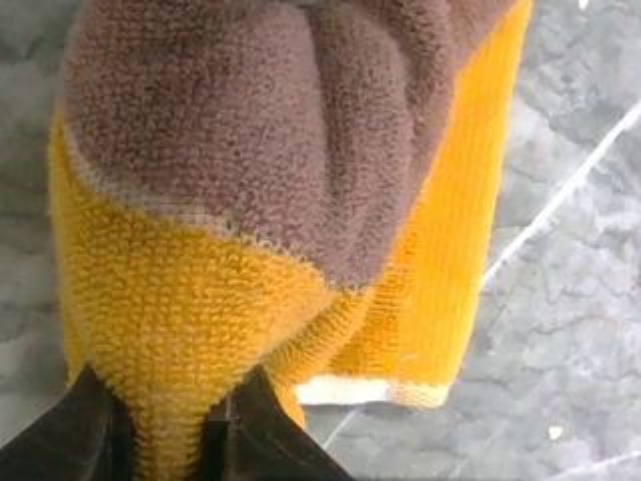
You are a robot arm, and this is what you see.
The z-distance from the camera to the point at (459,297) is 19 centimeters.
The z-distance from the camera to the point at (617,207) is 23 centimeters.
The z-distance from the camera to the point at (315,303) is 13 centimeters.
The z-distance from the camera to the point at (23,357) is 15 centimeters.
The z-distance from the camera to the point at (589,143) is 22 centimeters.
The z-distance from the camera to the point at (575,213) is 22 centimeters.
